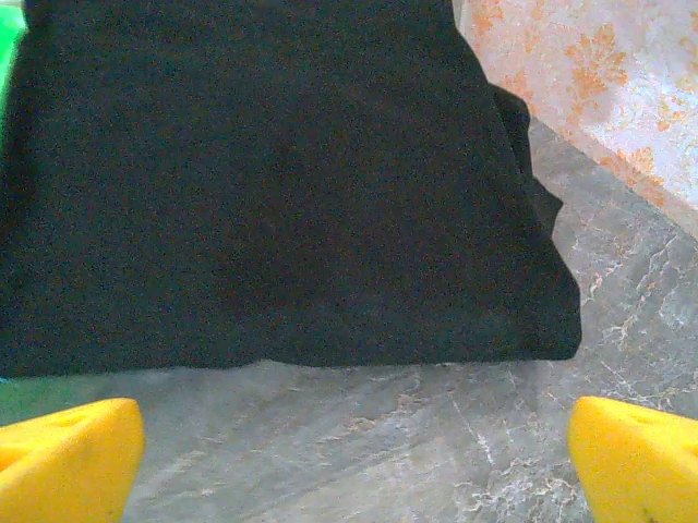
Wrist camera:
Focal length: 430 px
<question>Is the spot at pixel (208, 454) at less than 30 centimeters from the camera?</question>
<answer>Yes.</answer>
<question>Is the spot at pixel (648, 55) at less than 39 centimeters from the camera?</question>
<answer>Yes.</answer>
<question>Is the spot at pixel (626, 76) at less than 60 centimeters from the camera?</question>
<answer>Yes.</answer>
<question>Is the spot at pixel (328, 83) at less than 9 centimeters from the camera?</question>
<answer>No.</answer>
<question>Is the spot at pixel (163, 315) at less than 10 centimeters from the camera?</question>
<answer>No.</answer>
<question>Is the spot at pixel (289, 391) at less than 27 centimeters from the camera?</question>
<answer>Yes.</answer>
